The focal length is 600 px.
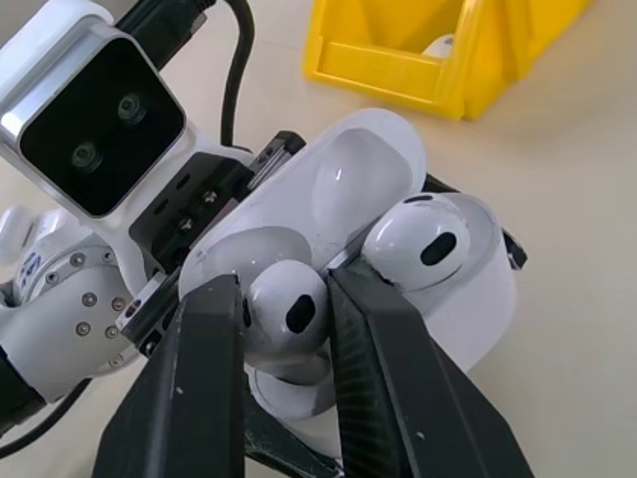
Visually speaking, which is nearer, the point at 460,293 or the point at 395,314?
the point at 395,314

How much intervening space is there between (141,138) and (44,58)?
0.107 feet

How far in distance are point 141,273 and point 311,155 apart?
0.079 metres

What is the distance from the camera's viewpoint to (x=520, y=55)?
362 mm

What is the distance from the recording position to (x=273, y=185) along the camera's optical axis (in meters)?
0.126

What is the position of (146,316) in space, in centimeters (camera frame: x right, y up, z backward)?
(-4.8, -2.2, -16.4)

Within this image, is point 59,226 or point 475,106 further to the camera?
point 475,106

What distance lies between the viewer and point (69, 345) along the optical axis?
225mm

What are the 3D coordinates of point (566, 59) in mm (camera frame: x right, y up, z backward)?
(146, 106, -372)

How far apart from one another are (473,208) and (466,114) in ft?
0.820

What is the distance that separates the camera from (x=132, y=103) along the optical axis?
15.9cm

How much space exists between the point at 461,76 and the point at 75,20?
0.767 ft

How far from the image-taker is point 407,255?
0.114 m

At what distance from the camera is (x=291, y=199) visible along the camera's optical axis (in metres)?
0.125

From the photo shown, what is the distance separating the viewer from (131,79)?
0.156 metres

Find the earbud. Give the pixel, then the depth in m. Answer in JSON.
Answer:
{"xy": [285, 311], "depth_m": 0.095}

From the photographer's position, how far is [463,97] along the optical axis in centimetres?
34.3

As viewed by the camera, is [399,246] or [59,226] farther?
[59,226]
